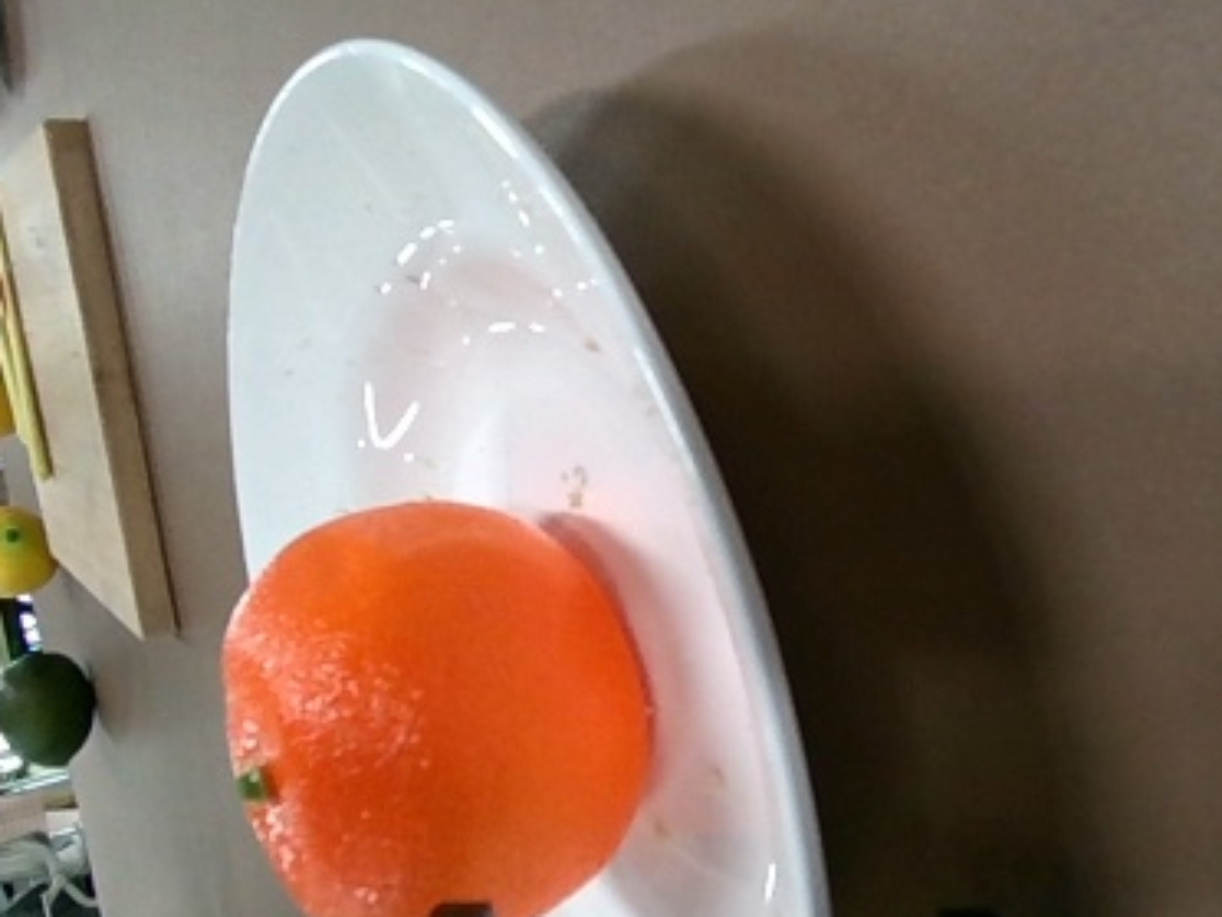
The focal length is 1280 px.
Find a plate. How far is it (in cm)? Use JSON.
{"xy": [441, 340], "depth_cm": 24.3}
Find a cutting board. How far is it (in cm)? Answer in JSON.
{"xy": [96, 507], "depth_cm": 64.2}
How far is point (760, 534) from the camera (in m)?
0.192
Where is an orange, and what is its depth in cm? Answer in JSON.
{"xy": [435, 672], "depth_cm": 18.6}
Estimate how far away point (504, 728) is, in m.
0.189
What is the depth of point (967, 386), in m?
0.152
